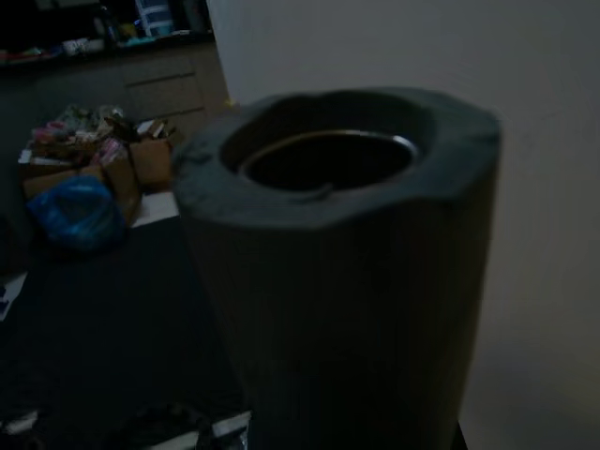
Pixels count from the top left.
Does the camera see the point at column 287, row 227 at a greater distance than the point at column 568, row 251?
A) Yes
B) No
Answer: B)
Distance between the point at column 568, row 251 and the point at column 359, row 285 please
A) 18.5 inches
B) 8.3 inches
C) 12.4 inches
D) 5.5 inches
Answer: C)
Tell me the distance from the viewpoint to the point at column 243, row 228.
A) 0.7 inches
B) 0.4 inches
C) 1.3 inches
D) 2.5 inches
Answer: D)
